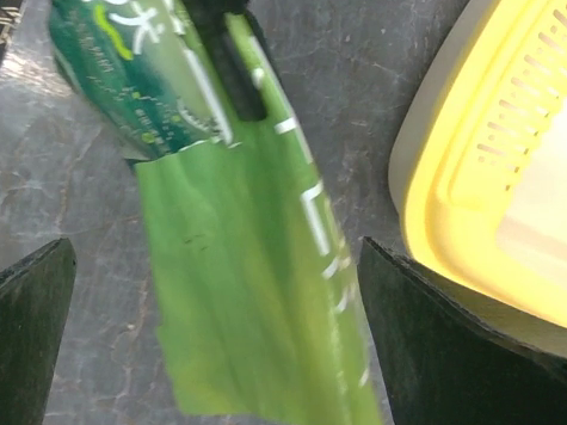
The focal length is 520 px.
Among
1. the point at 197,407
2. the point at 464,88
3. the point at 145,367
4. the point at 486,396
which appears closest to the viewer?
the point at 486,396

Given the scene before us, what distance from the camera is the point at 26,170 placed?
326mm

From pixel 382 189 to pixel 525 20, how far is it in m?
0.157

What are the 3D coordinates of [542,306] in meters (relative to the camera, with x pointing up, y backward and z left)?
(-0.057, -0.340, -0.159)

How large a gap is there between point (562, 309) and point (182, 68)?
0.930 feet

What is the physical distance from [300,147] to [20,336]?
0.309 feet

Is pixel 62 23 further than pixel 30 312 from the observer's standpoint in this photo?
Yes

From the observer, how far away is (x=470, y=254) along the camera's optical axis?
32.2 cm

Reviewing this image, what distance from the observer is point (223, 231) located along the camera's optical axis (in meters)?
0.199

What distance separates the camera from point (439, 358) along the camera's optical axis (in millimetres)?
101

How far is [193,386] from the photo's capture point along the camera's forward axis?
0.770 feet

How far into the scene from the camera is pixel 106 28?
189 millimetres

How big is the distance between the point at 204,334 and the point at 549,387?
170mm

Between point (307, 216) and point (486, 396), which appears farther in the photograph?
point (307, 216)

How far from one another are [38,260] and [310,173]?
8.4cm

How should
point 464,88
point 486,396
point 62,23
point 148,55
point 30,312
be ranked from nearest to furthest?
point 486,396 < point 30,312 < point 148,55 < point 62,23 < point 464,88

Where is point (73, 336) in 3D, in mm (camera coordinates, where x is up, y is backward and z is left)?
(-94, -379, 160)

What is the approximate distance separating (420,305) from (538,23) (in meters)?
0.239

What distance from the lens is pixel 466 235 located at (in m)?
0.316

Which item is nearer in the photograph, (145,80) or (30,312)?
(30,312)

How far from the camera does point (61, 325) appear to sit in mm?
132

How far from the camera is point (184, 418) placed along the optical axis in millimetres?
435

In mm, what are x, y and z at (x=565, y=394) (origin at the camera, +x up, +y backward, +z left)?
(-22, -66, -33)
